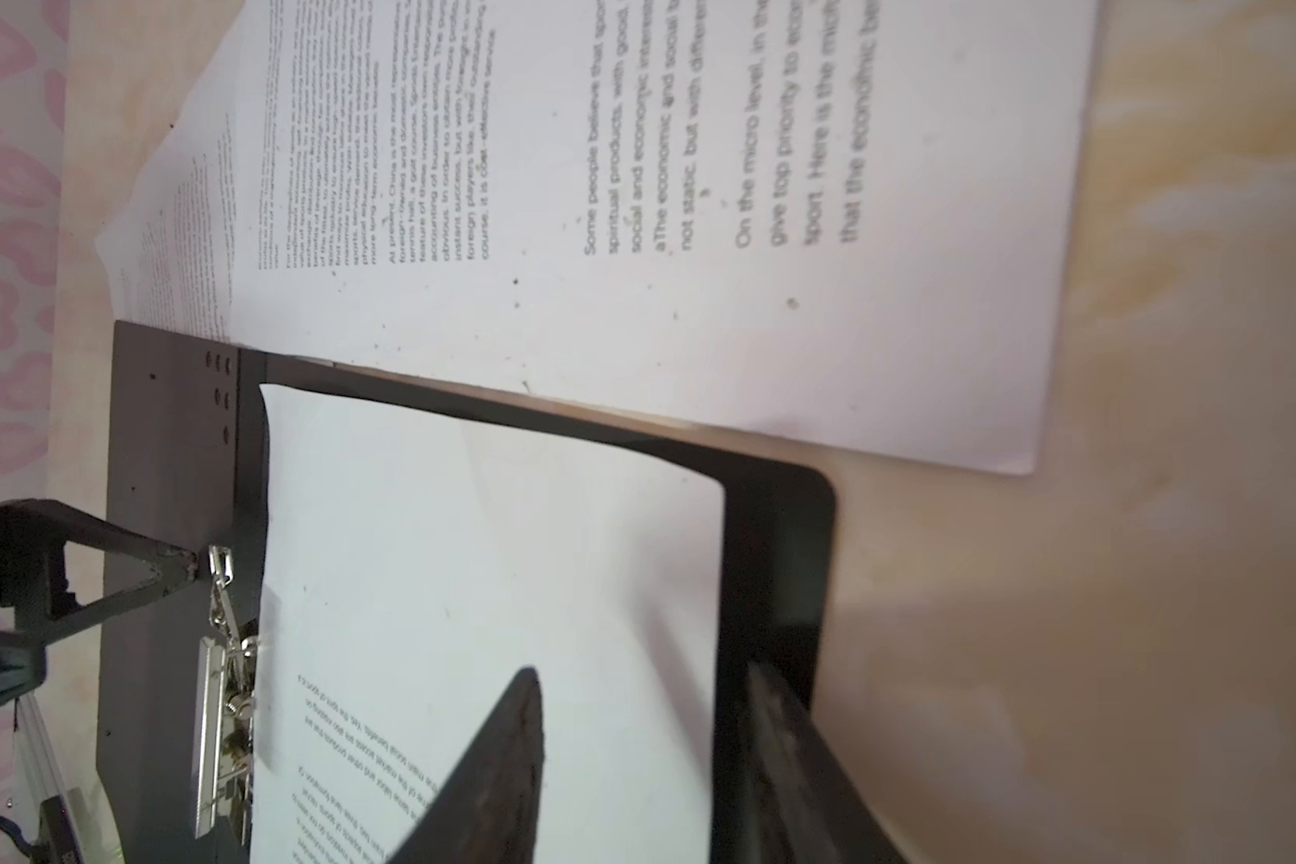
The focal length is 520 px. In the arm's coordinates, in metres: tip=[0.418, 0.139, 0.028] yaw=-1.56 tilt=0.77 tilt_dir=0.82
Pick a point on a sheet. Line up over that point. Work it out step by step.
Sheet: at (473, 550)
Going straight down, the gripper lands at: (671, 672)
Error right in the picture ≈ -0.062 m
Error up in the picture ≈ 0.015 m
Picture right, in the arm's axes = (cos(yaw), sin(yaw)) = (cos(-1.56), sin(-1.56)) = (0.011, -1.000)
Picture up, in the arm's axes = (-sin(yaw), cos(yaw)) = (1.000, 0.011)
Move = error right * picture right + error up * picture up = -0.062 * (0.011, -1.000) + 0.015 * (1.000, 0.011) = (0.014, 0.062) m
Goal = tip + move = (0.418, 0.139) + (0.014, 0.062) = (0.432, 0.201) m
Length of the move = sqrt(0.014^2 + 0.062^2) = 0.064 m
Lined up before the move (within 0.02 m)? 0.064 >= 0.02, so no
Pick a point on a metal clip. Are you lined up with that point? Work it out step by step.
Metal clip: at (229, 657)
Going straight down, the gripper lands at: (671, 672)
Error right in the picture ≈ -0.199 m
Error up in the picture ≈ -0.041 m (measured parallel to the ground, though from here the point appears above the landing spot)
Picture right, in the arm's axes = (cos(yaw), sin(yaw)) = (cos(-1.56), sin(-1.56)) = (0.011, -1.000)
Picture up, in the arm's axes = (-sin(yaw), cos(yaw)) = (1.000, 0.011)
Move = error right * picture right + error up * picture up = -0.199 * (0.011, -1.000) + (-0.041) * (1.000, 0.011) = (-0.043, 0.199) m
Goal = tip + move = (0.418, 0.139) + (-0.043, 0.199) = (0.375, 0.338) m
Length of the move = sqrt((-0.043)^2 + 0.199^2) = 0.204 m
Lined up (within 0.02 m)? 0.204 >= 0.02, so no
